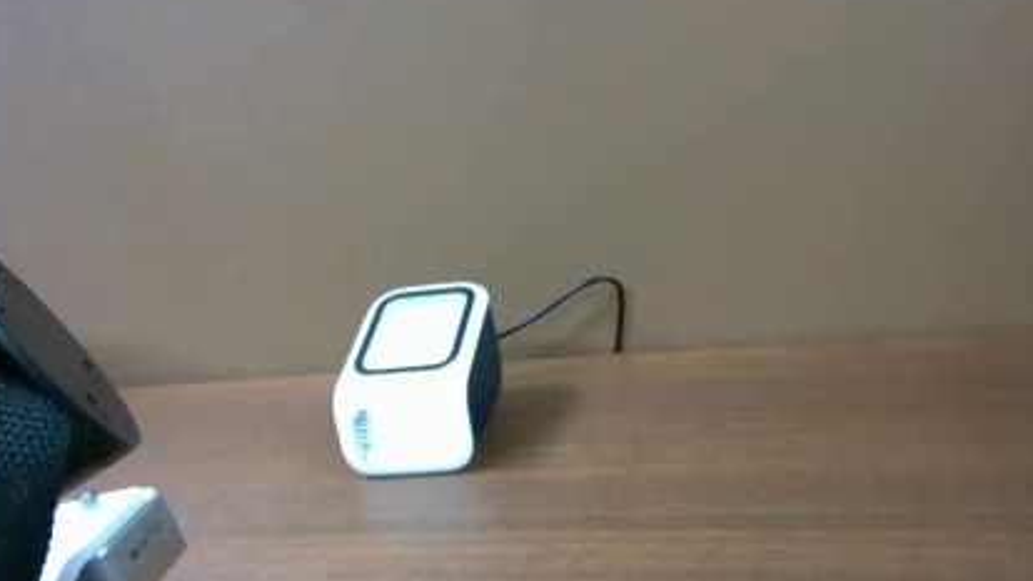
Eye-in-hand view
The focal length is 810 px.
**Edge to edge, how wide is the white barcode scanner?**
about 0.103m

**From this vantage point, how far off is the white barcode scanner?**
about 0.504m

